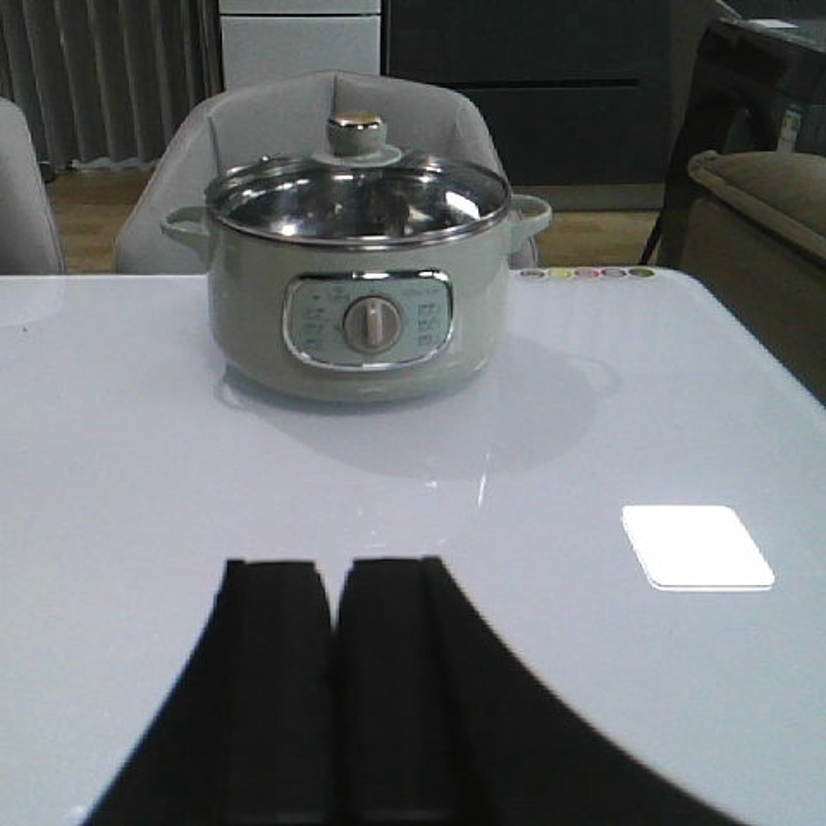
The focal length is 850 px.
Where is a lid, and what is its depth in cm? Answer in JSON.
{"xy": [367, 193], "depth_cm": 63.2}
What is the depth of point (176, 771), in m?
0.07
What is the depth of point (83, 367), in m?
0.72
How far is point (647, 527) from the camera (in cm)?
52.5
